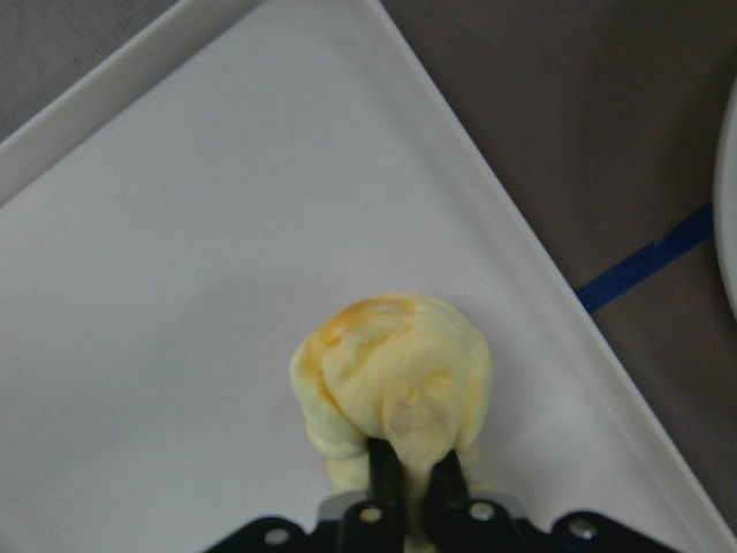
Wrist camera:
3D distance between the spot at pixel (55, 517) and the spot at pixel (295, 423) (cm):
9
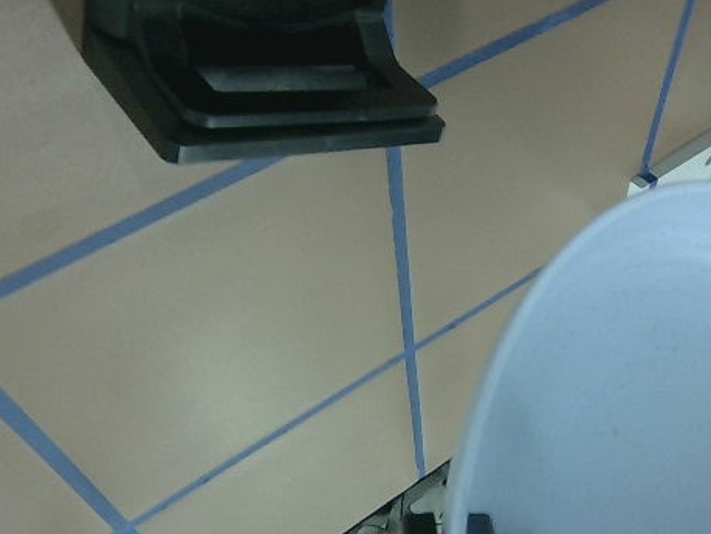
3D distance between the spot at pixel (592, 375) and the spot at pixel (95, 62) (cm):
20
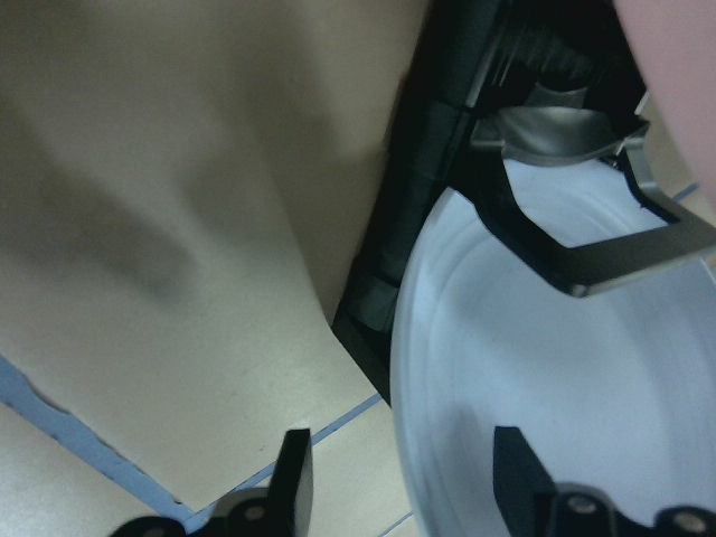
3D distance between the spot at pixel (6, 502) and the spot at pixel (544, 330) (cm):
20
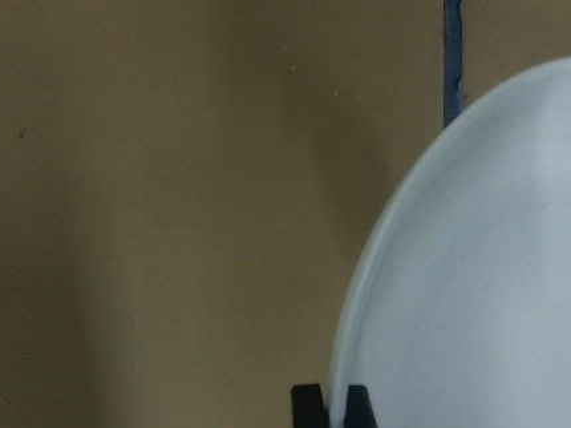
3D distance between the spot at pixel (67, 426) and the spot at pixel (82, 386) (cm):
2
